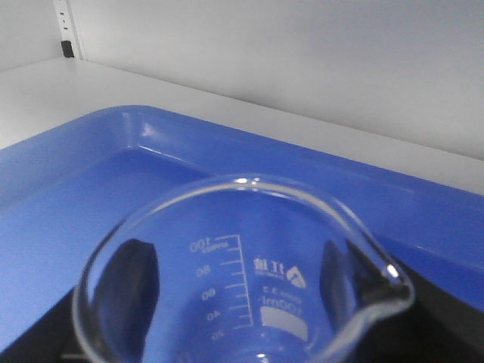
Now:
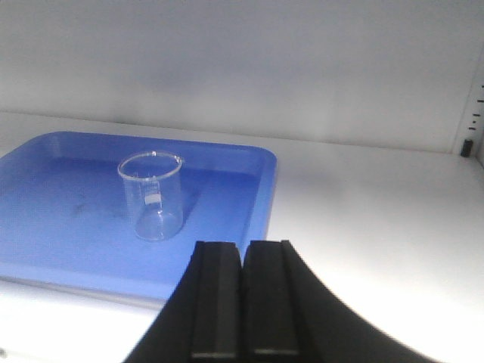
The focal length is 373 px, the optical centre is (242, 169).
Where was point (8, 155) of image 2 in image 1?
[35, 136]
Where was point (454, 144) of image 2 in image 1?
out of view
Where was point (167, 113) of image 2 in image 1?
[325, 97]
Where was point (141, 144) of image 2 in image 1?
[264, 152]
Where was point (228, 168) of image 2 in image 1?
[453, 253]
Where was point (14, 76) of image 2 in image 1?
[120, 14]
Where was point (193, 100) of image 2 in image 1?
[381, 77]
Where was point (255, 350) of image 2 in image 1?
moved
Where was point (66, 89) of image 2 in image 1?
[181, 40]
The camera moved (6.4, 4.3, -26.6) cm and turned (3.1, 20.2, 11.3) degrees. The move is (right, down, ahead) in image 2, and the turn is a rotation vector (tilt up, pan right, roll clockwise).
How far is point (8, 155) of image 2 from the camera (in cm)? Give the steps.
Match in image 1: (35, 136)
Lens distortion: small
With the camera's turn undone = (35, 136) rotated by (-3.1, -20.2, -11.3) degrees = (-191, 220)
Shift in x = -191 - 8 = -199 px
Pixels from centre = -191 - 242 = -433 px
Depth = (focal length * move right - pixels from centre * move ahead) / shift = (373 * 6.4 - (-433) * (-26.6)) / (-199) = (2387.2 - 11517.8) / (-199) = -9130.6 / (-199) = 45.9 cm
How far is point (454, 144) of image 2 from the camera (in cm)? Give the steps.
Match in image 1: out of view, so can't triangulate
Depth by eye: about 54.5 cm
